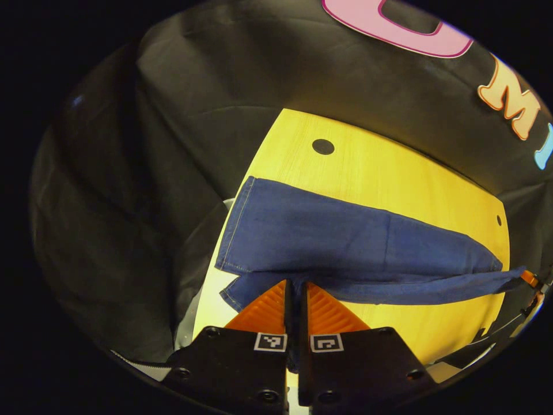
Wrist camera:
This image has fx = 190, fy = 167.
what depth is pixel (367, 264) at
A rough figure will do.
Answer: Depth: 0.28 m.
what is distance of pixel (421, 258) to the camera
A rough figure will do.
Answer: 0.29 m.
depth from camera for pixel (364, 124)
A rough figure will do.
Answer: 0.41 m, roughly.
